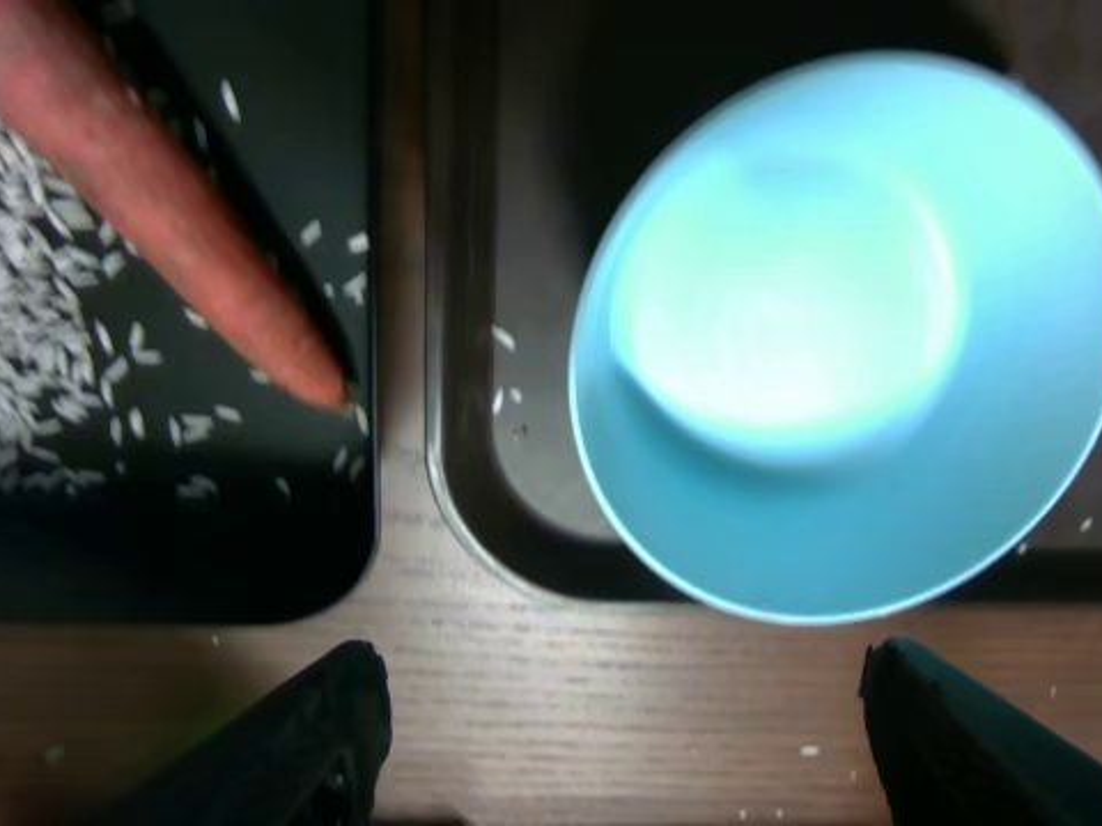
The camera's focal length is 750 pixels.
The real width of the pale-blue bowl at (823,542) is roughly 119 mm.
The distance of the pale-blue bowl at (823,542) from the carrot at (21,53) is about 197 mm.
Of the pale-blue bowl at (823,542) and the carrot at (21,53), nearest the camera position is the carrot.
